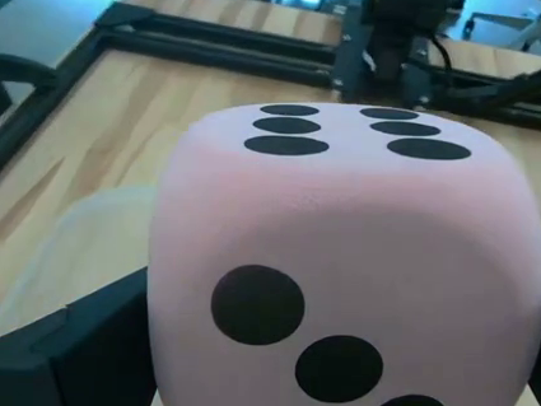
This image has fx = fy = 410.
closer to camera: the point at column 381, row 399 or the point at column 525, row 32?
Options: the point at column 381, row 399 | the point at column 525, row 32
the point at column 381, row 399
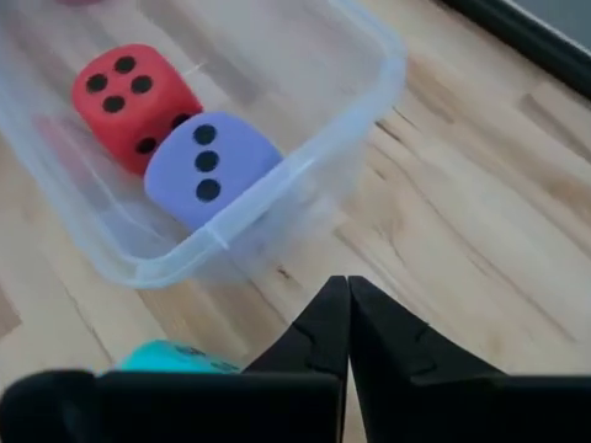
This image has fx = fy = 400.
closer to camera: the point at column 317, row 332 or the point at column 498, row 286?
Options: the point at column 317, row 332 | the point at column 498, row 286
the point at column 317, row 332
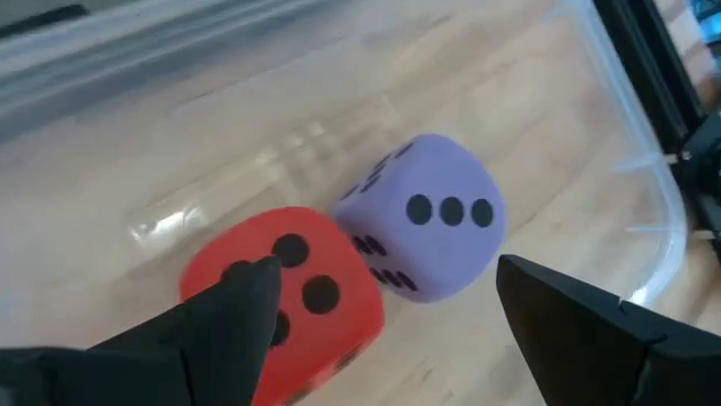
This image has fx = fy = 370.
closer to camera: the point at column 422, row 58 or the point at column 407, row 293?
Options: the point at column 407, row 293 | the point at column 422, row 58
the point at column 407, row 293
